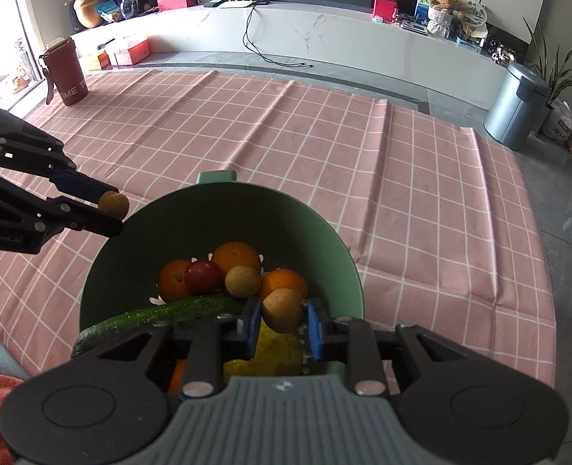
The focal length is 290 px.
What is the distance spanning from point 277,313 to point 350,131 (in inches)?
13.16

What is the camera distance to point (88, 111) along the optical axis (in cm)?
46.3

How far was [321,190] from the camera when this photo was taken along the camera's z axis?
0.331 m

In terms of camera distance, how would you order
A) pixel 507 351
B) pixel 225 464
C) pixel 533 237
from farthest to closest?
pixel 533 237 > pixel 507 351 > pixel 225 464

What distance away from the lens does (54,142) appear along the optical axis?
0.156 meters

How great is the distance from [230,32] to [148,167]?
1.543 m

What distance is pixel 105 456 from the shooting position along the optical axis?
3.0 centimetres

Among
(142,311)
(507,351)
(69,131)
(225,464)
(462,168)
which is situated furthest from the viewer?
(69,131)

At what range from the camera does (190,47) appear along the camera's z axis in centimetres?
155.8

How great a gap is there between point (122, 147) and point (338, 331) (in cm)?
42.0

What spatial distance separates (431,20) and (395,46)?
0.293 metres

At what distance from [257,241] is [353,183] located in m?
0.152

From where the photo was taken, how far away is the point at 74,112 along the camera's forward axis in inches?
18.43

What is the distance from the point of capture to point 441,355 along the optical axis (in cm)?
7.0

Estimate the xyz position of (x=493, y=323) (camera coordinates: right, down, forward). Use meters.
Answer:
(0.212, 0.093, 0.234)

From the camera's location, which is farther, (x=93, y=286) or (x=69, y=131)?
(x=69, y=131)

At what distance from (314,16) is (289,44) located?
239 mm

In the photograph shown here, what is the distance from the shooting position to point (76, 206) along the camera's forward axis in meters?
0.142

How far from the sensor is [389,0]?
1146 millimetres

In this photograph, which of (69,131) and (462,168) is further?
(69,131)

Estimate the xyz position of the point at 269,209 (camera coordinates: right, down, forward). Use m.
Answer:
(-0.013, -0.018, 0.229)

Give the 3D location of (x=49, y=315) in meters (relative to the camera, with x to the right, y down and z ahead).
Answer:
(-0.256, 0.090, 0.231)

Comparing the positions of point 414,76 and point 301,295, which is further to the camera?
point 414,76
